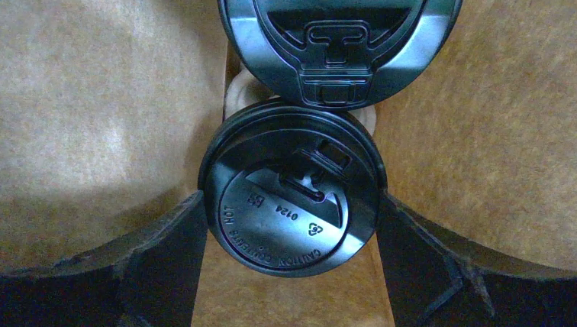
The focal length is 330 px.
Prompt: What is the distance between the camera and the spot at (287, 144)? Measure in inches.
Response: about 5.1 inches

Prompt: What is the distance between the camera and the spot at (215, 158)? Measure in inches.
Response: about 5.2 inches

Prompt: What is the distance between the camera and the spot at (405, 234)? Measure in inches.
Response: about 4.0 inches

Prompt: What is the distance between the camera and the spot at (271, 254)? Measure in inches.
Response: about 5.2 inches

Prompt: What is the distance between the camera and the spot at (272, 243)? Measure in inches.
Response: about 5.2 inches

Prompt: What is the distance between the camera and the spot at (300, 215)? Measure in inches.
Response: about 5.3 inches

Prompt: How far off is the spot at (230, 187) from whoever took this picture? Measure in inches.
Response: about 5.3 inches

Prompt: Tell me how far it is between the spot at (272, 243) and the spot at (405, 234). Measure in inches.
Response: about 2.1 inches

